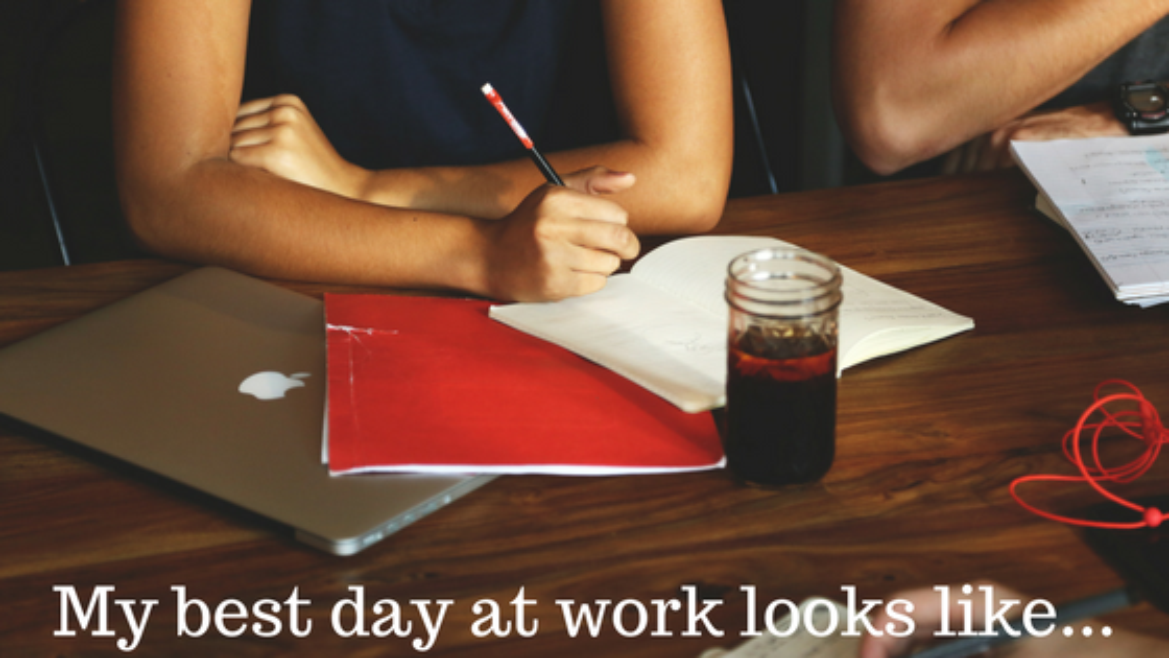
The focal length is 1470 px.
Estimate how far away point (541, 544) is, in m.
0.71
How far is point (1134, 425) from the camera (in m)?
0.78
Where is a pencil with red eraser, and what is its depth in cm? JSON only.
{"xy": [522, 134], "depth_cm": 94.0}
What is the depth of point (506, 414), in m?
0.78
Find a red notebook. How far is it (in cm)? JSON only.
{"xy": [489, 400], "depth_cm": 79.4}
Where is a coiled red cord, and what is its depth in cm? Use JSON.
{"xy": [1099, 473], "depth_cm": 74.3}
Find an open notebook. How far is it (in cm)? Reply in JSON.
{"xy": [692, 320], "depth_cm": 87.0}
